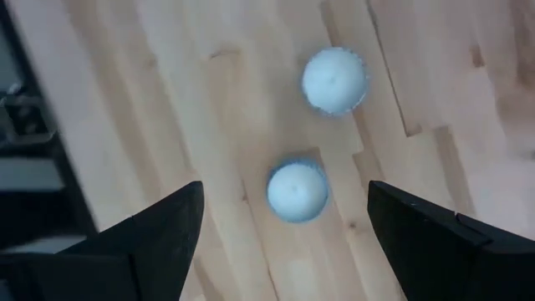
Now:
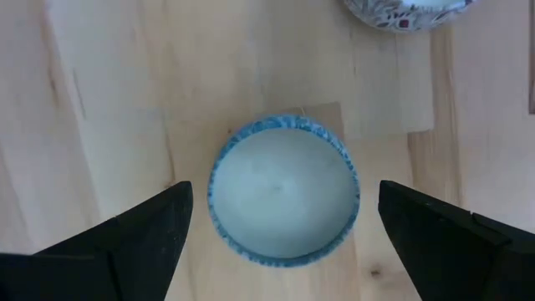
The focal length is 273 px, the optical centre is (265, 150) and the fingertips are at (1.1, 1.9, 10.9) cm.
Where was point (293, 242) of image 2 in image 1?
[304, 211]
